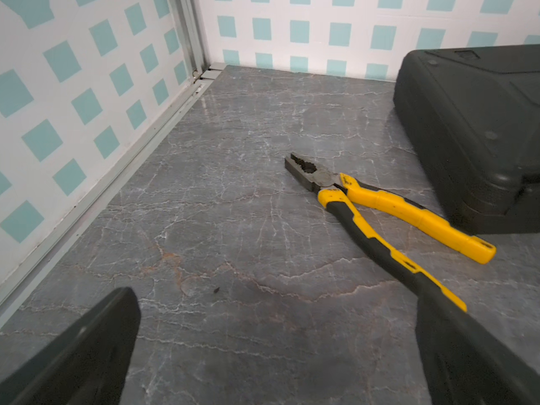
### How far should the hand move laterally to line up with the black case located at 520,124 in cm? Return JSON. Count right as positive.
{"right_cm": 17.9}

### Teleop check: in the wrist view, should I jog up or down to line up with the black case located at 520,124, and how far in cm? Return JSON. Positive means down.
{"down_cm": -2.6}

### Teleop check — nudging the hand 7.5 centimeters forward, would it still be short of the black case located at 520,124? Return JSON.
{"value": true}

